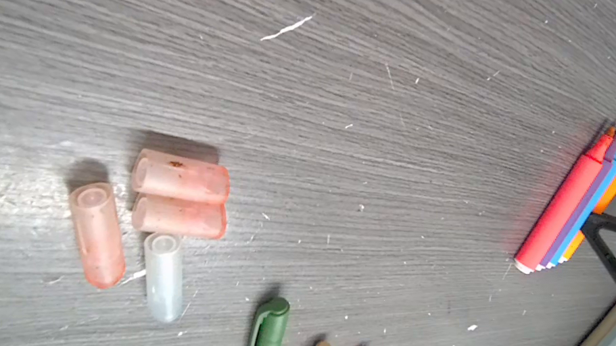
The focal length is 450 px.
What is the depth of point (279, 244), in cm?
23.2
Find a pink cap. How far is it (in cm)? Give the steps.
Pixel: (93, 206)
Edges: (89, 184), (108, 287)
Size in the image = sqrt((108 - 89)^2 + (287 - 184)^2) = 105 px
True size ≈ 3.8 cm
Distance = focal length * true size / size in the image = 450 * 3.8 / 105 = 16.3 cm
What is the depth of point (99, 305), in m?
0.196
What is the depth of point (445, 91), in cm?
24.3
